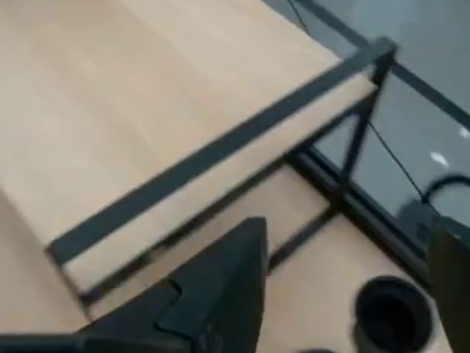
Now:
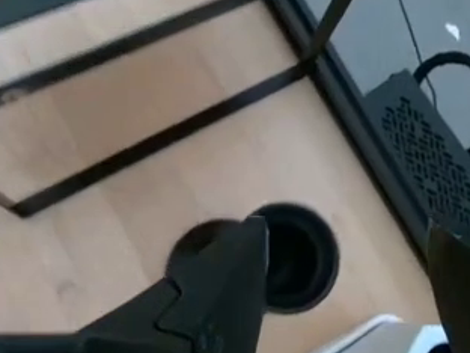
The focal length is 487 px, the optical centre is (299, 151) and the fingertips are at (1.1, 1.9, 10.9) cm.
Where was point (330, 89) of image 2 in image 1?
[364, 218]
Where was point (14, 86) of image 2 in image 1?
[157, 246]
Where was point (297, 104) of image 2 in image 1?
[339, 238]
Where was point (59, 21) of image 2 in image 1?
[182, 195]
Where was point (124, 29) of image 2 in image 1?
[223, 190]
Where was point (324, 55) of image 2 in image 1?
[350, 192]
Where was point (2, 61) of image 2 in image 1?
[148, 231]
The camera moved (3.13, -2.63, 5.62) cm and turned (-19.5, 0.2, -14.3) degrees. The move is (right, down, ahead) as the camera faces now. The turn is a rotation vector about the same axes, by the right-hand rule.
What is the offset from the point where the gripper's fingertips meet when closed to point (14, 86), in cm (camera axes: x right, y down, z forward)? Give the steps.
Same point in image 1: (157, 246)
Lens distortion: small
With the camera's turn undone = (157, 246) rotated by (19.5, -0.2, 14.3) degrees = (156, 42)
Parallax in x = 156 − 14 = 142 px
Pixels from centre = 156 − 299 = -143 px
Depth = (focal length × move right − pixels from centre × move ahead) / parallax = (487 × 3.13 − (-143) × 5.62) / 142 = (1524.31 − (-803.66)) / 142 = 2327.97 / 142 = 16.4 cm
Right of the camera = (x − centre x) × depth / focal length = (14 − 299) × 16.4 / 487 = -9.6 cm
Down from the camera = (y − centre y) × depth / focal length = (86 − 151) × 16.4 / 487 = -2.2 cm
From the fingertips = (right, down, depth) − fingertips = (-9.6, -2.2, 16.4) − (1.1, 1.9, 10.9) = (-10.7, -4.1, 5.5) cm
If I closed now, would that point be between the fingertips? no
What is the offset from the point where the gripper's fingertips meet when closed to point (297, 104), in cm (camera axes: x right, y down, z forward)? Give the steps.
Same point in image 1: (339, 238)
Lens distortion: small
With the camera's turn undone = (339, 238) rotated by (19.5, -0.2, 14.3) degrees = (335, 79)
Parallax in x = 335 − 297 = 38 px
Pixels from centre = 335 − 299 = 36 px
Depth = (focal length × move right − pixels from centre × move ahead) / parallax = (487 × 3.13 − 36 × 5.62) / 38 = (1524.31 − 202.32) / 38 = 1321.99 / 38 = 34.8 cm
Right of the camera = (x − centre x) × depth / focal length = (297 − 299) × 34.8 / 487 = -0.1 cm
Down from the camera = (y − centre y) × depth / focal length = (104 − 151) × 34.8 / 487 = -3.4 cm
From the fingertips = (right, down, depth) − fingertips = (-0.1, -3.4, 34.8) − (1.1, 1.9, 10.9) = (-1.2, -5.3, 23.9) cm
If I closed now, would that point be between the fingertips? no
